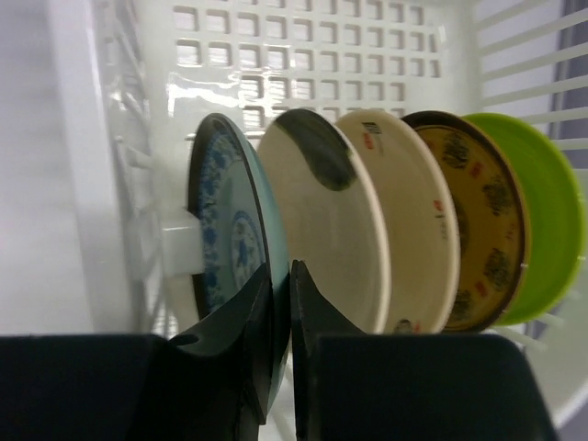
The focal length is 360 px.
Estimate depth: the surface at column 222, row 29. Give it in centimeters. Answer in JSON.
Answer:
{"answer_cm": 24.9}
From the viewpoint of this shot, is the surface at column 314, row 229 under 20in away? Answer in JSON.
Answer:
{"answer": true}
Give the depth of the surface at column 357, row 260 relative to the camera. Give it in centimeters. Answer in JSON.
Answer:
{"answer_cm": 15.8}
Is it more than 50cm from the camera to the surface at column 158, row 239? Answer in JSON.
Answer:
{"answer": false}
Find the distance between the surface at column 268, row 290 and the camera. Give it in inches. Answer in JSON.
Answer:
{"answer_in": 4.6}
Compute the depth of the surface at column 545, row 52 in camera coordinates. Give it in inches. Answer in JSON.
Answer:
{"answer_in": 14.1}
